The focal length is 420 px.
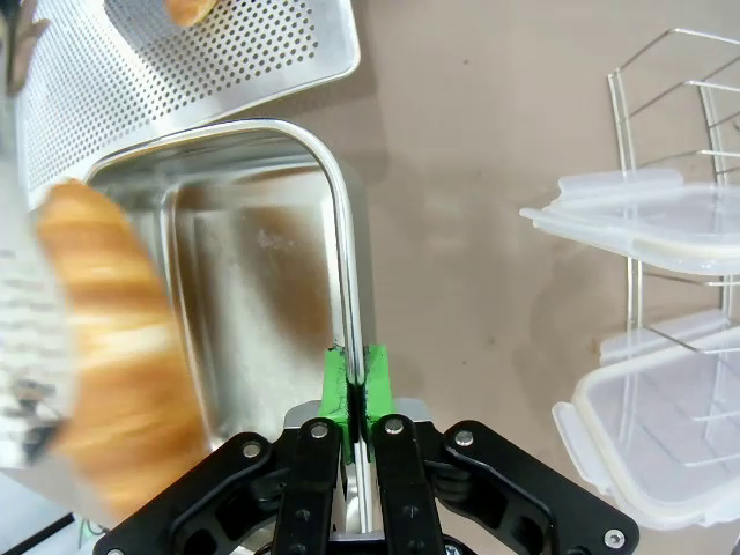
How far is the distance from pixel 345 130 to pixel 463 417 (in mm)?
242

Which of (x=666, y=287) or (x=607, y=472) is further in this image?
(x=666, y=287)

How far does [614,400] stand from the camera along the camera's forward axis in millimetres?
282

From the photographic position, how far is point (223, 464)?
0.302 feet

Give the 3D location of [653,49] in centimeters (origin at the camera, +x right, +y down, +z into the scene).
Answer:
(22.5, -18.9, 24.1)

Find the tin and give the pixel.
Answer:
(260, 254)

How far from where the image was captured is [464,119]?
0.29 m

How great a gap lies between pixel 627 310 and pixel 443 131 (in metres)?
0.19

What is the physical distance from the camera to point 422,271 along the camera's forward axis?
30.9cm

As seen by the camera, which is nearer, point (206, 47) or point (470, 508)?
point (470, 508)

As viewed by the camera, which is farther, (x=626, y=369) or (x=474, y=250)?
(x=474, y=250)

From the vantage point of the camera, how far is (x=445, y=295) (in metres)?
0.31

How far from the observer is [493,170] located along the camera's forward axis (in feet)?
0.94

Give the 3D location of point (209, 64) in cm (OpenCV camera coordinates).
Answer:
(-11.7, -16.2, 26.1)

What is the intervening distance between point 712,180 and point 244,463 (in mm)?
358

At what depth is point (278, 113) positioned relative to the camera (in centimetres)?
31.7

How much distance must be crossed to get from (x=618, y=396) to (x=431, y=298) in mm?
169

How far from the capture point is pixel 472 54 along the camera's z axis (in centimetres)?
27.8
